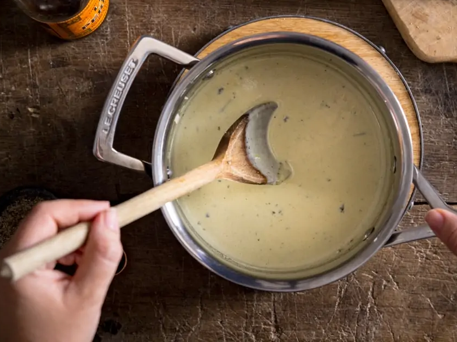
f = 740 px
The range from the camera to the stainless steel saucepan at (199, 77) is five hundred sixty-two millimetres.
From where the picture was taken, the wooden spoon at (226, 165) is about five hundred sixty-eight millimetres away.
